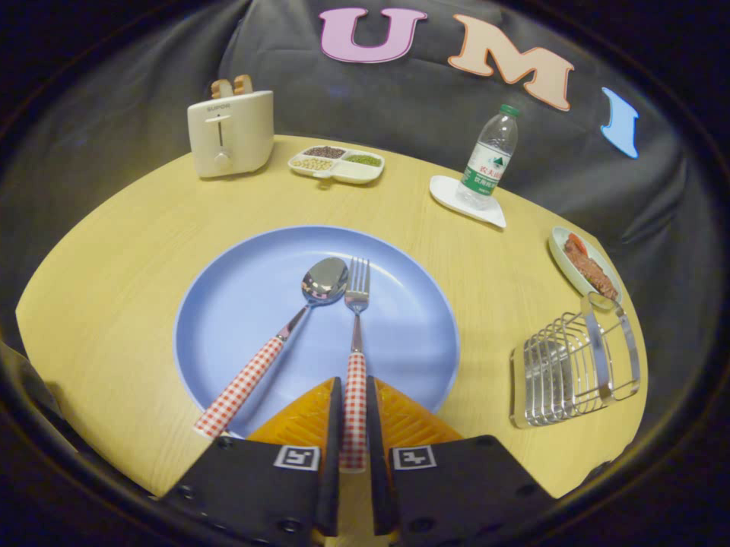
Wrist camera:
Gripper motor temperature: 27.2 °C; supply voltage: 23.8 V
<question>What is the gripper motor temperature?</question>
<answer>27.2 °C</answer>
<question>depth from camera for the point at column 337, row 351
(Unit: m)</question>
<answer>0.176 m.</answer>
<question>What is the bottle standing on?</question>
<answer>The bottle is standing on a small white dish.</answer>
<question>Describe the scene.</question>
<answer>A gripper reaches over a light wooden table set with a large blue plate, a spoon and a fork with red checked handles. Around it are a white toaster with bread, a divided dish of small foods, a water bottle, a dish of food and a metal wire rack. Colourful letters hang on a dark cloth behind the table.</answer>
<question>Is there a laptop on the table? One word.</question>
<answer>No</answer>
